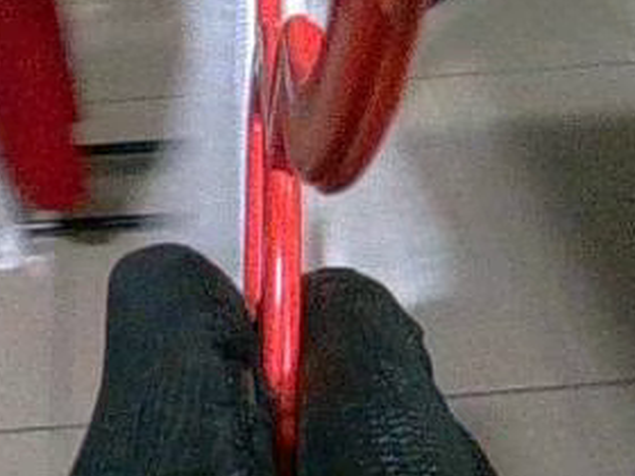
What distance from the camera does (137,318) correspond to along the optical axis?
77 millimetres

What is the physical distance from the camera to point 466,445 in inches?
2.84

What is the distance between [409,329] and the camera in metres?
0.083

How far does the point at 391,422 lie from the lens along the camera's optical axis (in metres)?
0.068

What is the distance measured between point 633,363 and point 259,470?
99.0 centimetres

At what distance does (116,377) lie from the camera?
7.2 cm

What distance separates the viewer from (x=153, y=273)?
0.084 metres

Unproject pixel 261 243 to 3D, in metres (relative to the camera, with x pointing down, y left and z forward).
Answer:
(0.001, 0.006, 0.088)

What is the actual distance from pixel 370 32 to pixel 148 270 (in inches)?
1.49

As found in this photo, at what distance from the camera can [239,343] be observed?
0.075 metres

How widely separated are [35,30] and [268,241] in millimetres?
798

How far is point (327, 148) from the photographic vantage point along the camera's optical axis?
6.2 cm

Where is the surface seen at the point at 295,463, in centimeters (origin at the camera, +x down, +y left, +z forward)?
(1.7, 0.2, 7.1)

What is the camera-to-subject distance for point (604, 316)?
1.030 m

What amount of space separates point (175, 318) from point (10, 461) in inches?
35.03

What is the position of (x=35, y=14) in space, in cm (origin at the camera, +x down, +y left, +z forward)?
(-20.4, 25.8, 81.0)

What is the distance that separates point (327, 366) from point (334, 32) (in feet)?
0.092
